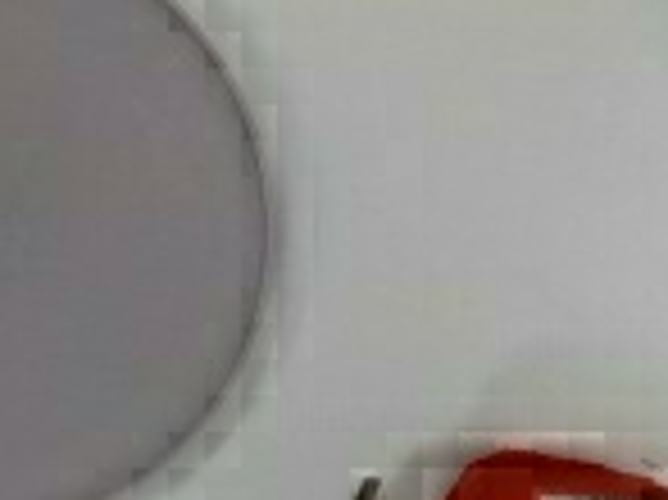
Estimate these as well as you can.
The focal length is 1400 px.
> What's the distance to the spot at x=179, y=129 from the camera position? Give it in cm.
50.0cm
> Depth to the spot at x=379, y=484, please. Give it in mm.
513mm
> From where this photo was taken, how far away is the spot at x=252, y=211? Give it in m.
0.502m
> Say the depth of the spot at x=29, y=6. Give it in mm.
499mm
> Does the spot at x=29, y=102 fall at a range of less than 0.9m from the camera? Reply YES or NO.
YES
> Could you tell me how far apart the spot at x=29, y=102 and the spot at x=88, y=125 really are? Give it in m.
0.022m
